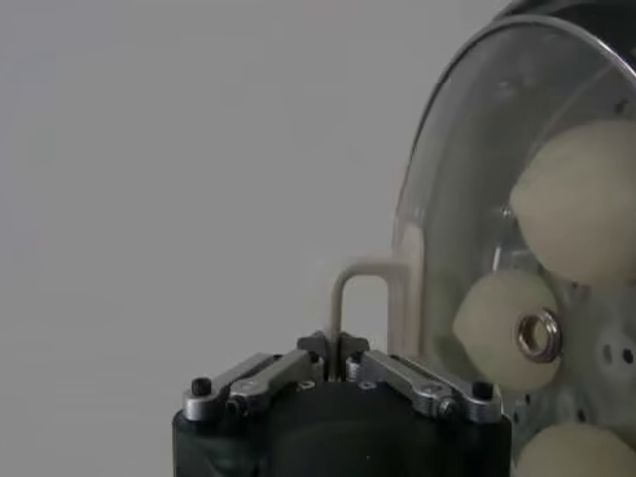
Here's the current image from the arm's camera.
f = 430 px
Operator: Camera-to-pixel column 71, row 318 range, in millimetres? No need to be exact.
Robot: Approx. 490 mm
Operator: Check whether the distance from the camera to pixel column 264, row 165 is below 1000 mm.
Robot: Yep
Operator: Give me the depth of pixel column 384, row 213. In millimetres, please. No need to be exact.
Robot: Approx. 542 mm
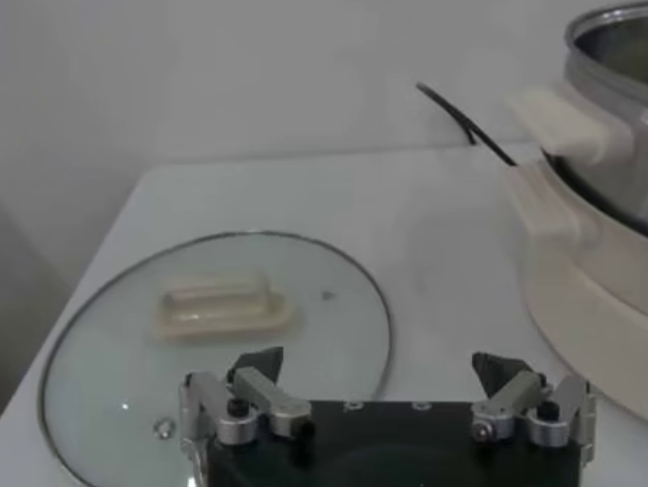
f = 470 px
Operator: Camera-to-cream handle at column 221, row 304 range, in millimetres? No need to be exact.
Robot: Approx. 383 mm
Operator: Check whether the distance from the camera to pixel column 7, row 194 is below 1000 mm.
Robot: Yep
Operator: Give me the depth of pixel column 501, row 152. In millimetres, please. No need to be exact.
Robot: Approx. 524 mm
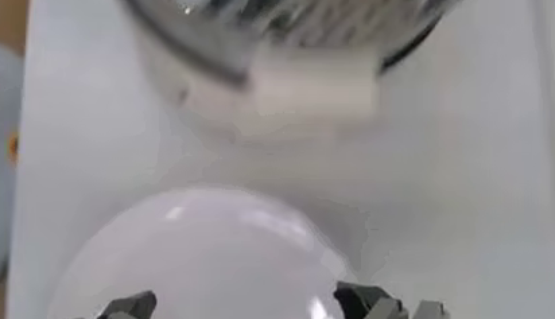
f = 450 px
Operator: Camera-to-pixel column 396, row 236 range, in millimetres? No need to be exact.
Robot: Approx. 496 mm
Operator: Check whether the distance from the camera to pixel column 434, row 290 is below 800 mm.
Robot: Yep
Operator: Give me the depth of the plate at column 208, row 253. In millimetres, please. No need to be exact.
Robot: Approx. 439 mm
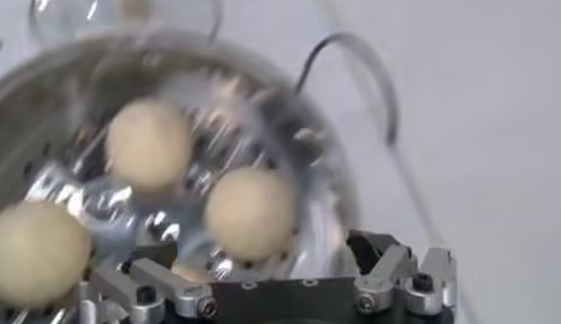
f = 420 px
Operator: Camera-to-baozi at column 252, row 213 range, in millimetres? No need to be exact.
Robot: Approx. 316 mm
Operator: Check whether the distance from the camera to pixel column 371, row 49 is below 800 mm.
Robot: Yep
Operator: Give me the depth of pixel column 541, row 241. In millimetres, please. No need to be exact.
Robot: Approx. 419 mm
